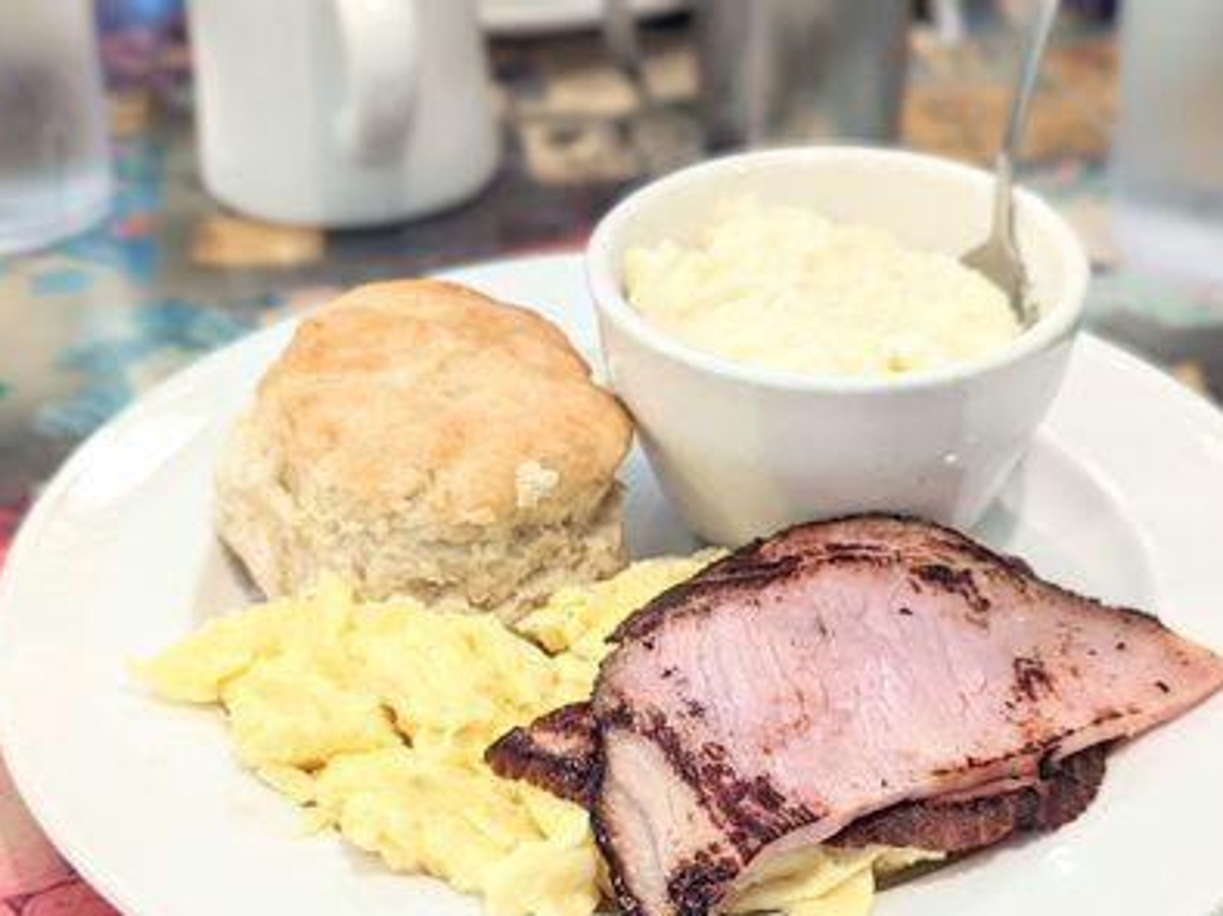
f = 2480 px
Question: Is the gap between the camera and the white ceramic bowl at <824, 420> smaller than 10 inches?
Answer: no

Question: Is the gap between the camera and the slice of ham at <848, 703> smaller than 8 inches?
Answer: no

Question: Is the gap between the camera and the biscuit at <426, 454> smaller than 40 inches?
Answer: yes

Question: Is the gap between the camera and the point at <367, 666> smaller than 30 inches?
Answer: yes

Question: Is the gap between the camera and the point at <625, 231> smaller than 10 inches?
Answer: no

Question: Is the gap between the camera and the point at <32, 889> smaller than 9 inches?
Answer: no

